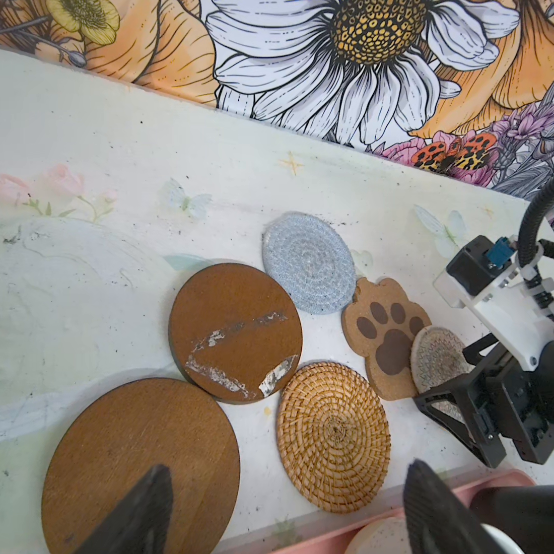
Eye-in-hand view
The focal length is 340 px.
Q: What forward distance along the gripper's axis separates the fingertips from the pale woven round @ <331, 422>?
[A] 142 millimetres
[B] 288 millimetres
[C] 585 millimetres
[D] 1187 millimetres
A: A
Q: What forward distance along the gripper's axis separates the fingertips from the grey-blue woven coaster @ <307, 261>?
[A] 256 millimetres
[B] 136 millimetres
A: A
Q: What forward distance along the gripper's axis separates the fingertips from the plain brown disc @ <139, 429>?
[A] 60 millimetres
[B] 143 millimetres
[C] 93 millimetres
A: C
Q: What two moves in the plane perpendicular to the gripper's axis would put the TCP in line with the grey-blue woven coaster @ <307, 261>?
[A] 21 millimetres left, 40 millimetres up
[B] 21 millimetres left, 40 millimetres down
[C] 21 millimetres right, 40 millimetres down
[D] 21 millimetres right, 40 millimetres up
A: C
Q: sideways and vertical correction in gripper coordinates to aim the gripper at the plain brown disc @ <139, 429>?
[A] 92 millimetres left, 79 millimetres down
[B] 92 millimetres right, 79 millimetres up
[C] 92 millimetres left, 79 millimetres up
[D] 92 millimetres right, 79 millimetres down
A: A
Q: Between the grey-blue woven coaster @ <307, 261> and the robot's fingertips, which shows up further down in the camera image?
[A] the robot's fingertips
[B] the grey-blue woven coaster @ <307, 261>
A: A
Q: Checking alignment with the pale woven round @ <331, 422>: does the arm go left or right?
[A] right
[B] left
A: A
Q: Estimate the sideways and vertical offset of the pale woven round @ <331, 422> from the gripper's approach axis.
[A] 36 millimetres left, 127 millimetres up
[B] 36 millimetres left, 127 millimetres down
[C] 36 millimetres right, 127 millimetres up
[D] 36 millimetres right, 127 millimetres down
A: D
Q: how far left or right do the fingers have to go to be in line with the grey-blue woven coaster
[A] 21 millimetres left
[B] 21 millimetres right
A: B
